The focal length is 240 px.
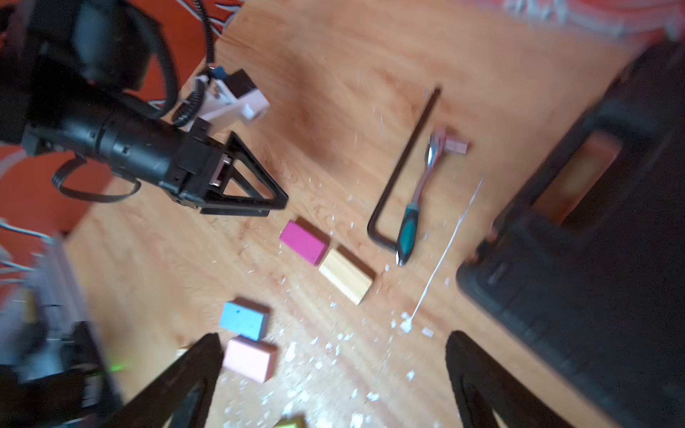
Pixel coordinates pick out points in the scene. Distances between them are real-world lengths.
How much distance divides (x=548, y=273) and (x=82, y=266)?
2.279 feet

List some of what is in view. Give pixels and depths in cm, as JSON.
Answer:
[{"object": "ratchet", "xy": [411, 218], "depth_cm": 26.1}, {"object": "black case", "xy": [593, 240], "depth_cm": 18.3}]

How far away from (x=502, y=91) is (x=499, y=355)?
270 mm

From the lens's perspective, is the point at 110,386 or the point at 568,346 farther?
the point at 110,386

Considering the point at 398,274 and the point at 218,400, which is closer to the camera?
the point at 398,274

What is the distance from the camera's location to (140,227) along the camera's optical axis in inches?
16.77

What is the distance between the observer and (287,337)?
296 millimetres

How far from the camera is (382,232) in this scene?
29.0 cm

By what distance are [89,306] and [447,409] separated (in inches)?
22.38

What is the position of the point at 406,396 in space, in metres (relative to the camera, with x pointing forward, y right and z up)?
(0.243, 0.072, -0.177)

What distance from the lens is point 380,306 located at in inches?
10.70

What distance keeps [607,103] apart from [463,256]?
16.8cm

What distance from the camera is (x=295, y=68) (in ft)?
1.311

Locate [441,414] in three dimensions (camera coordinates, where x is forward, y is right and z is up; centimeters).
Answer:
(23.1, 10.2, -18.5)

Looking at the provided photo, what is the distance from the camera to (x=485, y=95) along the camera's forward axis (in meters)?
0.290

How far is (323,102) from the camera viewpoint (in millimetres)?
365

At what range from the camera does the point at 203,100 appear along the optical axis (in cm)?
21.7

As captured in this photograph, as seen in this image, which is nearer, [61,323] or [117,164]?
[117,164]
